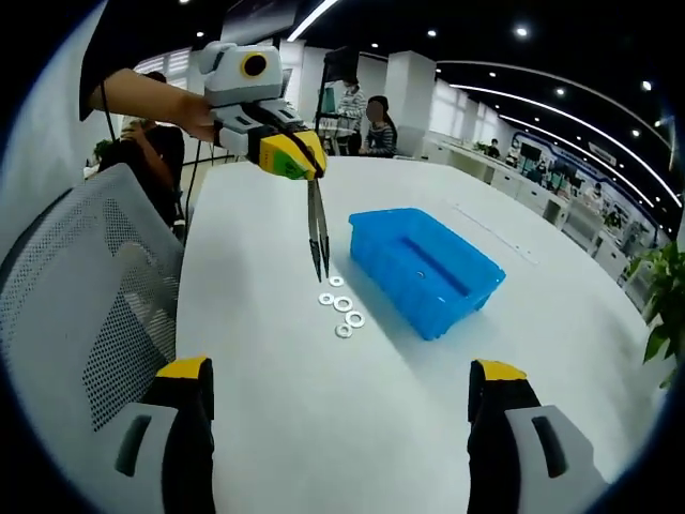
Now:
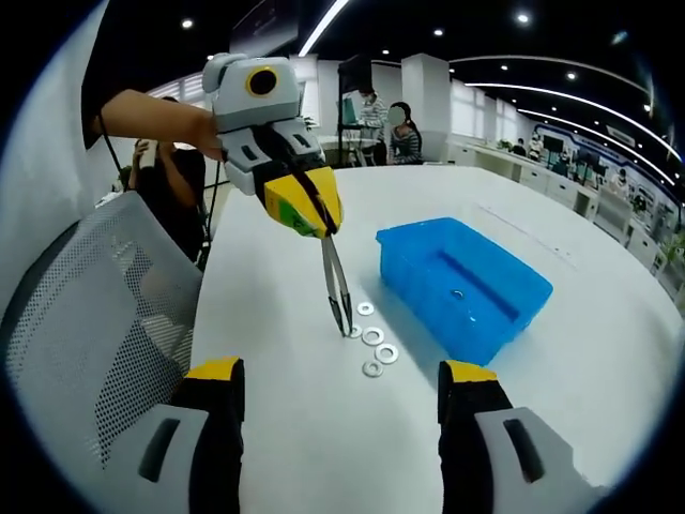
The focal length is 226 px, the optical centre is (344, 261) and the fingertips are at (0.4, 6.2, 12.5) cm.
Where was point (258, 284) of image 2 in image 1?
[237, 252]
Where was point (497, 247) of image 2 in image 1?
[456, 236]
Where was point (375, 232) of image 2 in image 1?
[348, 216]
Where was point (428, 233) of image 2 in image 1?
[395, 220]
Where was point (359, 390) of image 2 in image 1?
[330, 349]
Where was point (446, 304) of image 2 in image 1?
[408, 282]
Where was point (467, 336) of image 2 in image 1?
[425, 310]
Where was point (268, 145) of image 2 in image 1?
[257, 116]
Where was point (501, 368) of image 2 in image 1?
[456, 340]
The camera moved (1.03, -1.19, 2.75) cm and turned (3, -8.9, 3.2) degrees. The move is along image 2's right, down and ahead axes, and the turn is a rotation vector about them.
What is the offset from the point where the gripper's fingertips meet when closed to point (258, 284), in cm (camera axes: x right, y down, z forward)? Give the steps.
In image 1: (237, 252)
Lens distortion: too large to triangulate
Depth ≈ 24.8 cm
Right of the camera ≈ -9.9 cm
Down from the camera ≈ 2.7 cm
From the fingertips = (right, down, depth) - fingertips = (-9.9, 2.7, 24.8) - (0.4, 6.2, 12.5) = (-10.3, -3.5, 12.3) cm
Is that point where the fingertips would close? no
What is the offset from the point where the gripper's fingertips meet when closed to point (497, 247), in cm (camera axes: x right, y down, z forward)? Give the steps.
In image 1: (456, 236)
Lens distortion: too large to triangulate
Depth ≈ 21.0 cm
Right of the camera ≈ 17.0 cm
Down from the camera ≈ -1.5 cm
From the fingertips = (right, down, depth) - fingertips = (17.0, -1.5, 21.0) - (0.4, 6.2, 12.5) = (16.6, -7.7, 8.5) cm
Is that point where the fingertips would close? no
